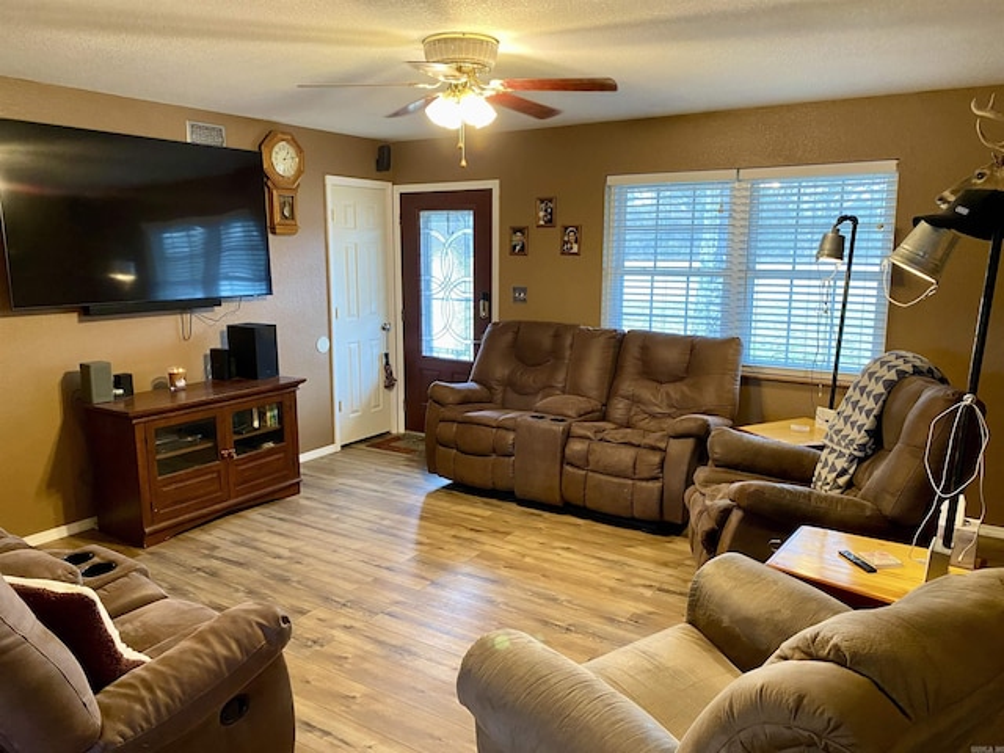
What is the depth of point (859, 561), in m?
2.25
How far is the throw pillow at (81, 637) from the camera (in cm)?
159.2
